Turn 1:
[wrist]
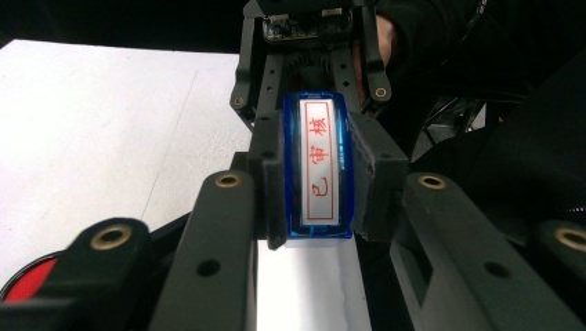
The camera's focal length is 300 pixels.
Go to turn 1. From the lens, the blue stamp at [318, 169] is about 100 millimetres away.
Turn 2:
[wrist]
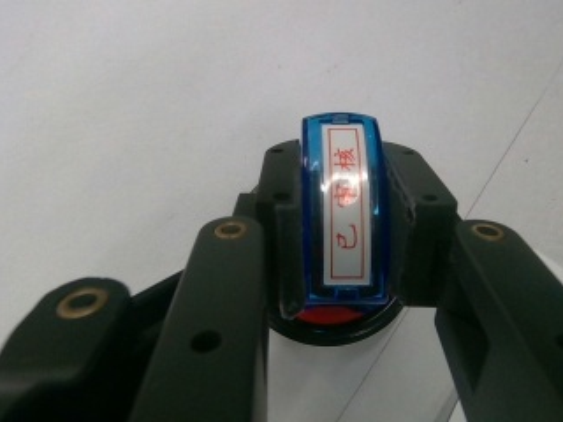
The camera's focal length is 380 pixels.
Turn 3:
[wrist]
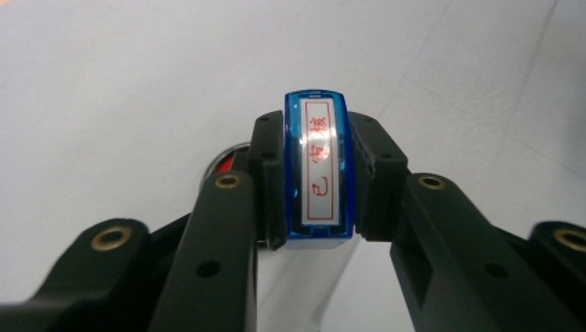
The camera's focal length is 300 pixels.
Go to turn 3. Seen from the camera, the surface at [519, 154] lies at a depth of 229 millimetres.
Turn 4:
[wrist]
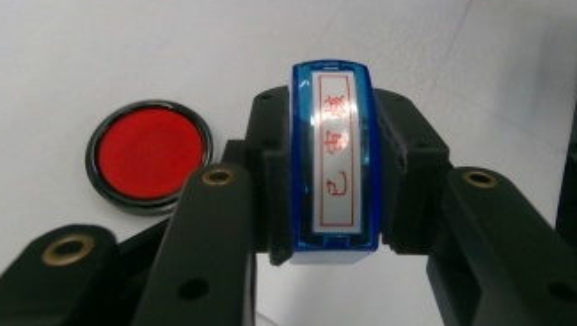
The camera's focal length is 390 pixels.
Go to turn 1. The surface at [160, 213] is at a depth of 281 millimetres.
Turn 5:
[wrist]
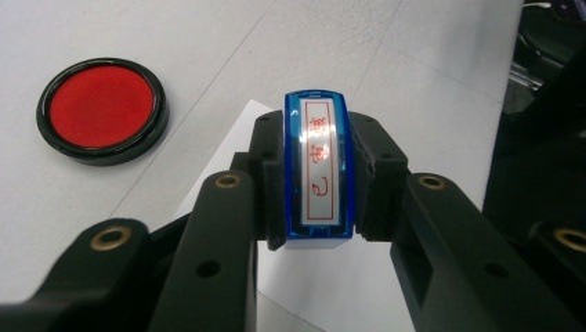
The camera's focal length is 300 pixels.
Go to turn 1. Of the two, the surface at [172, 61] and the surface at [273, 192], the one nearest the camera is the surface at [273, 192].
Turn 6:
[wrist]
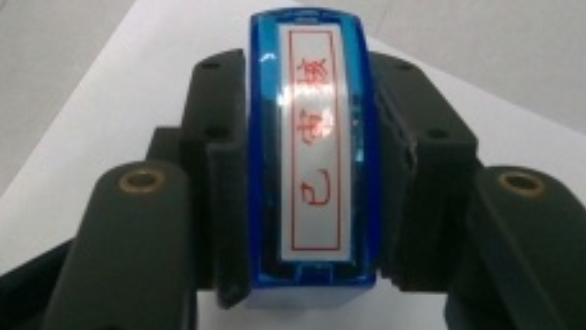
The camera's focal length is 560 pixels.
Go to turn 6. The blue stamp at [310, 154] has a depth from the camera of 94 millimetres.
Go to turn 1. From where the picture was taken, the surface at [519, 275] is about 51 millimetres away.
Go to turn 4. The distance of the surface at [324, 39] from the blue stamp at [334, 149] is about 208 millimetres.
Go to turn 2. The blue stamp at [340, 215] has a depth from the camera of 97 millimetres.
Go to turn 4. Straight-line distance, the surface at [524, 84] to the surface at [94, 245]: 326 millimetres.
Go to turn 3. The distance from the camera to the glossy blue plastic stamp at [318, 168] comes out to 96 millimetres.
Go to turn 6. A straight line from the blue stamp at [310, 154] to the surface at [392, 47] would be 70 millimetres long.
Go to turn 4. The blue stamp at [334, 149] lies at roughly 96 millimetres from the camera.
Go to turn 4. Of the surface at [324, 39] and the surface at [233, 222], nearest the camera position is the surface at [233, 222].
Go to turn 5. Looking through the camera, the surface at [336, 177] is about 93 millimetres away.
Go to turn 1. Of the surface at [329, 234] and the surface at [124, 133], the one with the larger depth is the surface at [124, 133].
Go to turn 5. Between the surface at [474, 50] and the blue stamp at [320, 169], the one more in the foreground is the blue stamp at [320, 169].
